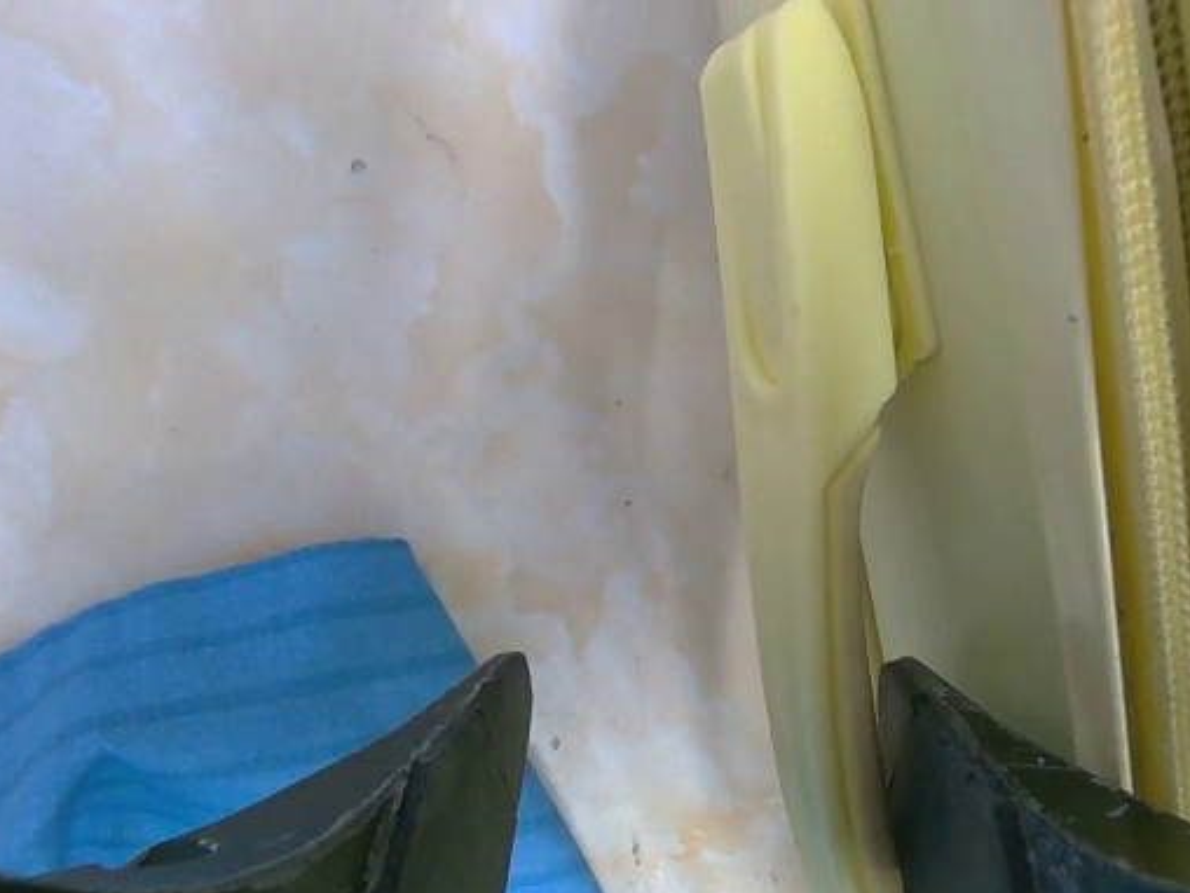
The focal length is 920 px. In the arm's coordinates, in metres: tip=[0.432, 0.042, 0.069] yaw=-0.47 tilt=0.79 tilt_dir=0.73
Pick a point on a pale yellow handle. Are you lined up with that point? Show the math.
Pale yellow handle: pixel (811, 469)
Going straight down, the gripper lands at: (706, 681)
Offset right in the image ≈ 0.002 m
Offset up in the image ≈ 0.035 m
Image right, in the arm's axes = (cos(yaw), sin(yaw)) = (cos(-0.47), sin(-0.47)) = (0.892, -0.453)
Image up, in the arm's axes = (-sin(yaw), cos(yaw)) = (0.453, 0.892)
Move = offset right × image right + offset up × image up = 0.002 × (0.892, -0.453) + 0.035 × (0.453, 0.892) = (0.018, 0.030) m
Goal = tip + move = (0.432, 0.042) + (0.018, 0.030) = (0.450, 0.072) m
Length of the move = √(0.018² + 0.030²) = 0.035 m
Lined up (within 0.02 m)? 0.035 ≥ 0.02, so no
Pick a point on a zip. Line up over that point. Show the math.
Zip: pixel (1146, 352)
Going straight down, the gripper lands at: (706, 681)
Offset right in the image ≈ 0.021 m
Offset up in the image ≈ 0.048 m
Image right, in the arm's axes = (cos(yaw), sin(yaw)) = (cos(-0.47), sin(-0.47)) = (0.892, -0.453)
Image up, in the arm's axes = (-sin(yaw), cos(yaw)) = (0.453, 0.892)
Move = offset right × image right + offset up × image up = 0.021 × (0.892, -0.453) + 0.048 × (0.453, 0.892) = (0.040, 0.033) m
Goal = tip + move = (0.432, 0.042) + (0.040, 0.033) = (0.472, 0.075) m
Length of the move = √(0.040² + 0.033²) = 0.052 m
Lined up before moving (within 0.02 m)? 0.052 ≥ 0.02, so no
